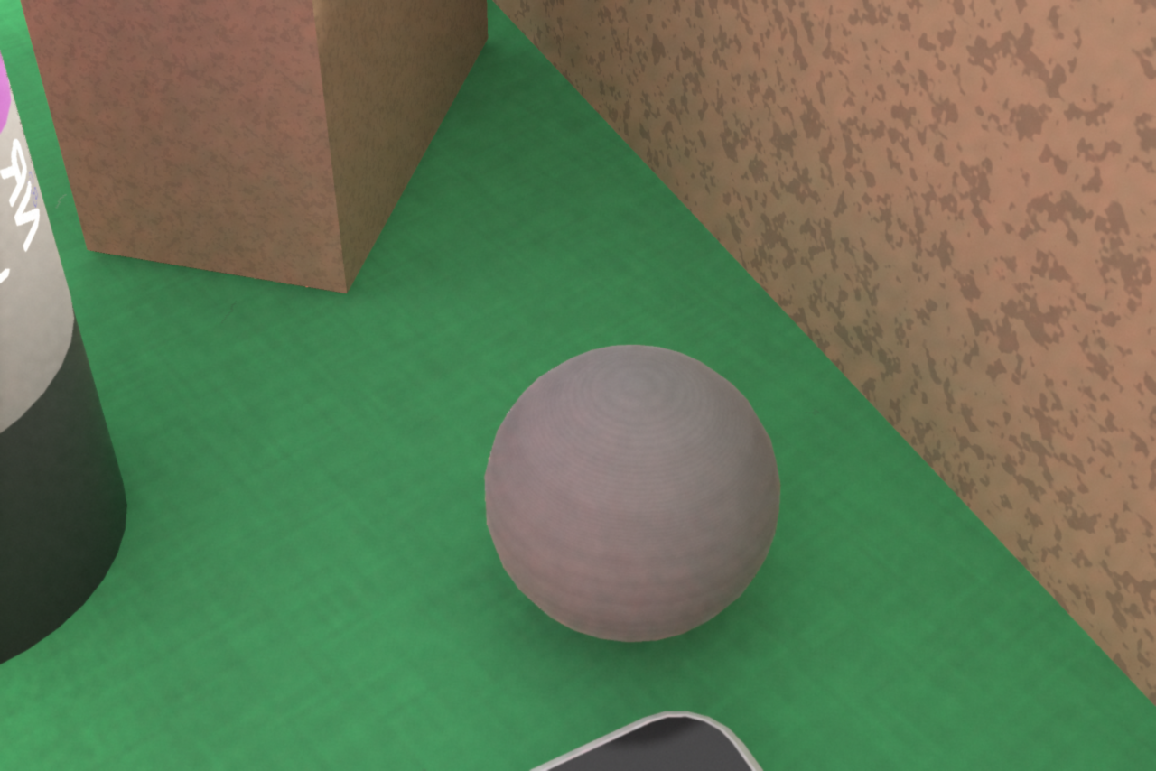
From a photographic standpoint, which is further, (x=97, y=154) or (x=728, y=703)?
(x=97, y=154)

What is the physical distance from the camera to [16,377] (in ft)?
0.631

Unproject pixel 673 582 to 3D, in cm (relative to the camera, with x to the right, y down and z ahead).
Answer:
(1.3, 2.6, 19.5)

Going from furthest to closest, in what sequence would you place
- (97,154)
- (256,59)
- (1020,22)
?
1. (97,154)
2. (256,59)
3. (1020,22)

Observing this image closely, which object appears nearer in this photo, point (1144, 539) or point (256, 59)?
point (1144, 539)

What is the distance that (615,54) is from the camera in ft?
1.011

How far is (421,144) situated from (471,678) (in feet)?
0.439

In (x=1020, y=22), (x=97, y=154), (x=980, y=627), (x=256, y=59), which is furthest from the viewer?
(x=97, y=154)

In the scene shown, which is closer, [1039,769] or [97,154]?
[1039,769]

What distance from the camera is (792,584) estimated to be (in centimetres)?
22.8

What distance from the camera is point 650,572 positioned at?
19.3 cm

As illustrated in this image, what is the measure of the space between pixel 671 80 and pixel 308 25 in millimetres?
81

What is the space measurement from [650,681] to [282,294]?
11.0 centimetres

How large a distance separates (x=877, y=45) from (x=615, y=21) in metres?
0.091

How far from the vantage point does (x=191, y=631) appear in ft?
0.719

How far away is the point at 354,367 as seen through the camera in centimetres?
26.3

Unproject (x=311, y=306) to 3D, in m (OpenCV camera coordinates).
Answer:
(-0.050, -0.015, 0.275)

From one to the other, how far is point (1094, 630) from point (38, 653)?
158 millimetres

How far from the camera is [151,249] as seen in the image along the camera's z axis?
28.1 cm

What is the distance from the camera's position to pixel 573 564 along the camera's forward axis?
0.638 ft

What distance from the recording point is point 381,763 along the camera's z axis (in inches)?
8.00

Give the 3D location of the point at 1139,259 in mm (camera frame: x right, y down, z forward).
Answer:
(72, -16, 188)

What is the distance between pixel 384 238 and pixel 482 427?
2.26 inches
